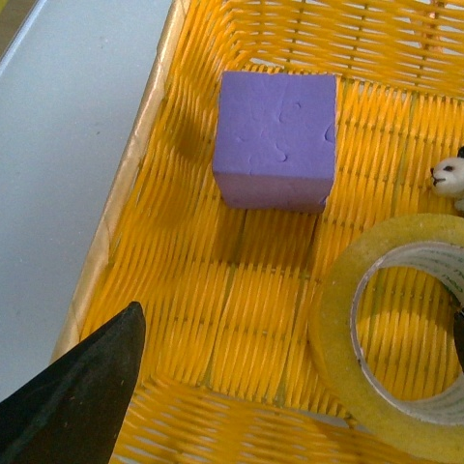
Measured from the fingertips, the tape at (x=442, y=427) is 0.11 metres away.
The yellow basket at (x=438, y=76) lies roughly 0.22 metres from the fingertips.
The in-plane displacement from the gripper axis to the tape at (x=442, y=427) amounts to 0.07 metres to the right and 0.08 metres down.
